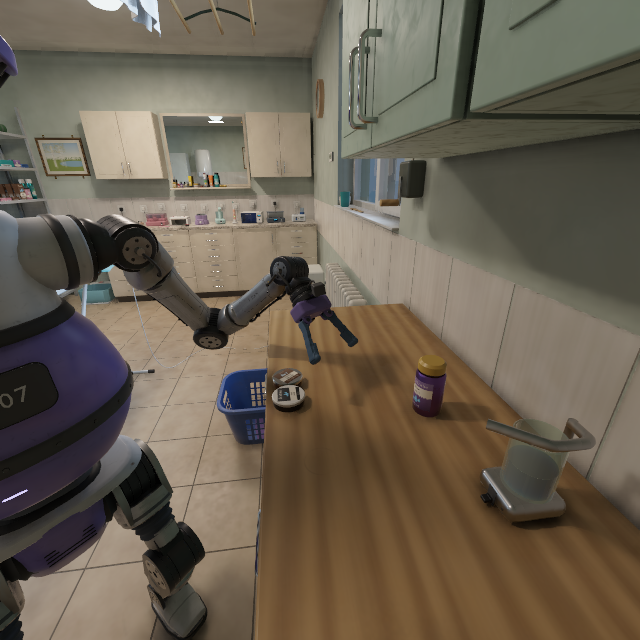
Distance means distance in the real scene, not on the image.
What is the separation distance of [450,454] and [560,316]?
0.30 metres

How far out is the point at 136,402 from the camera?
2.11 metres

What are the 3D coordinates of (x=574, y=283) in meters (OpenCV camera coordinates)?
(0.411, -0.059, 0.525)

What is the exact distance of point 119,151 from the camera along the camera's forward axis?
11.431 ft

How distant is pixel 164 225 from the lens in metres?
3.72

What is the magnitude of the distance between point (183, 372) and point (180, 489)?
1.08 m

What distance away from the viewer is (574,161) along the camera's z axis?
0.51 metres

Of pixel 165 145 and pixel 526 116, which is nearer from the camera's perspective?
pixel 526 116

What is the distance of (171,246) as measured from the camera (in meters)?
3.67

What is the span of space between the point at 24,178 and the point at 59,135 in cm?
65.1

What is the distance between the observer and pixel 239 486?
151.6cm

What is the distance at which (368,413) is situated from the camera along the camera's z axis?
0.67m

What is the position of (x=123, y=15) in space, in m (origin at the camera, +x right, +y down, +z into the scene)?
(-1.576, -2.442, 2.606)

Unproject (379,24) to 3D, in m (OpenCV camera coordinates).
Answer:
(0.097, -0.479, 0.527)

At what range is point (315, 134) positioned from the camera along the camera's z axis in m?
3.62

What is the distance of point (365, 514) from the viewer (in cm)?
46.9

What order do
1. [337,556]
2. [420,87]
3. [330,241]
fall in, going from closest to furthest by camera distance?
[420,87]
[337,556]
[330,241]

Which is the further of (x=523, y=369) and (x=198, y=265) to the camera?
(x=198, y=265)

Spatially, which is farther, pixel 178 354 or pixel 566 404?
pixel 178 354

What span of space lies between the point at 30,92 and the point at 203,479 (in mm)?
4366

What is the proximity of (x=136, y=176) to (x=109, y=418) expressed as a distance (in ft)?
12.55

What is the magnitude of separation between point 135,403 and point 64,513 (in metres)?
1.57

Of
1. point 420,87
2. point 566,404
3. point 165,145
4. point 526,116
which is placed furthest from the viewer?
point 165,145
